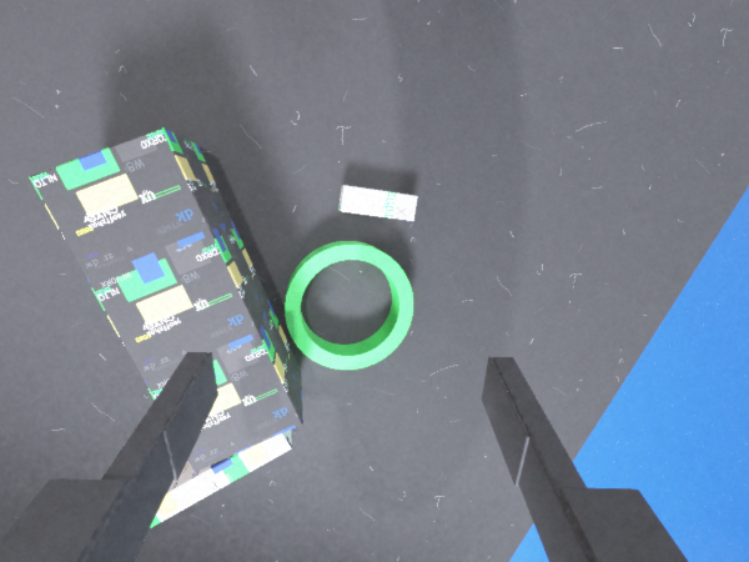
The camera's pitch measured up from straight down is 17 deg.
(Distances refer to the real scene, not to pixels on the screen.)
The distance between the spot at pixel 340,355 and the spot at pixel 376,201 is 121 mm.
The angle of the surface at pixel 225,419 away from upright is 90 deg.
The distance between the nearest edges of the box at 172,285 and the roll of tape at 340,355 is 8 mm.
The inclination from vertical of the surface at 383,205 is 90 deg.
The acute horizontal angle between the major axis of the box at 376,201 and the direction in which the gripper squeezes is 7 deg.
